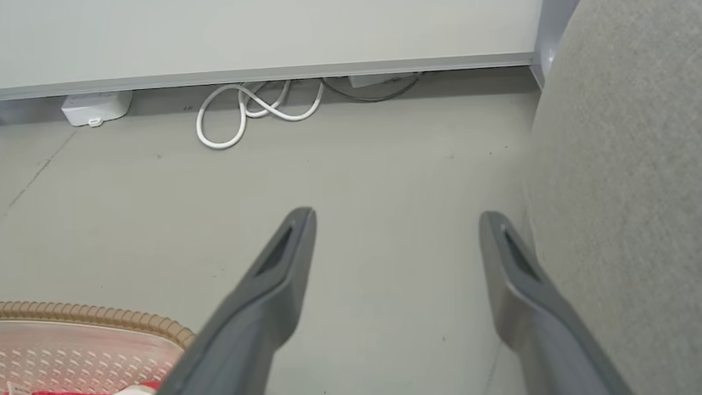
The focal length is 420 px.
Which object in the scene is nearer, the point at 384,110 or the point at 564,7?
the point at 564,7

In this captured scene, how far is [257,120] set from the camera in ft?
2.22

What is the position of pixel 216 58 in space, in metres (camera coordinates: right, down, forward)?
(-0.191, -0.199, 0.618)

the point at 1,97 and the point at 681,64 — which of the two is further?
the point at 1,97

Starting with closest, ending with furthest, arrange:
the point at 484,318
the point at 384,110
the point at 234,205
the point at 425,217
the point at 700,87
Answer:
the point at 700,87, the point at 484,318, the point at 425,217, the point at 234,205, the point at 384,110

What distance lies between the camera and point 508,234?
9.1cm

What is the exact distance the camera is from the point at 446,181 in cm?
53.5

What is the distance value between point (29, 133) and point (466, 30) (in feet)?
2.37

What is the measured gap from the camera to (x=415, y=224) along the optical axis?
1.623 ft

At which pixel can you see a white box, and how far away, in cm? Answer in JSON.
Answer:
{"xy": [95, 107], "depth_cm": 71.4}

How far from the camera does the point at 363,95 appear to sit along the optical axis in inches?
26.68

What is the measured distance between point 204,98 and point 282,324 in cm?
71.7

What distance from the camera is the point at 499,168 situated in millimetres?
534

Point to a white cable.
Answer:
(250, 111)

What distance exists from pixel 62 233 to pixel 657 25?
0.66m

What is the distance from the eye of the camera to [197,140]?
660 millimetres

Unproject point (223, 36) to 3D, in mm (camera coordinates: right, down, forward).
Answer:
(-174, -220, 593)

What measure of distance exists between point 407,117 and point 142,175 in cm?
39.1

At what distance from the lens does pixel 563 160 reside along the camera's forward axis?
0.24m
